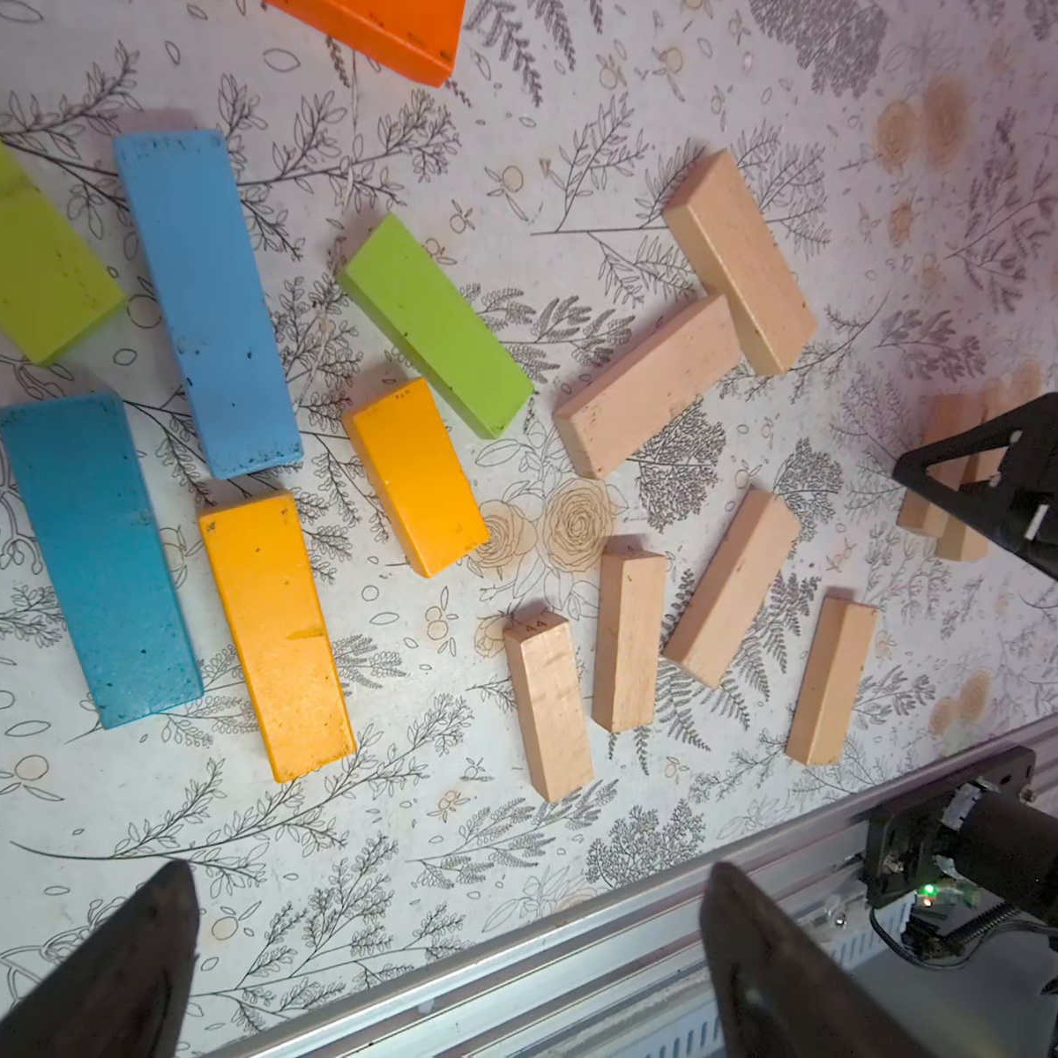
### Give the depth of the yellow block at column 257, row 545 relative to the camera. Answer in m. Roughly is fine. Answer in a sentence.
The distance between the lens and the yellow block at column 257, row 545 is 0.19 m.

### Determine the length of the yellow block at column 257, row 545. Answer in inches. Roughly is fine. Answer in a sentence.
Lengthwise, the yellow block at column 257, row 545 comes in at around 3 in.

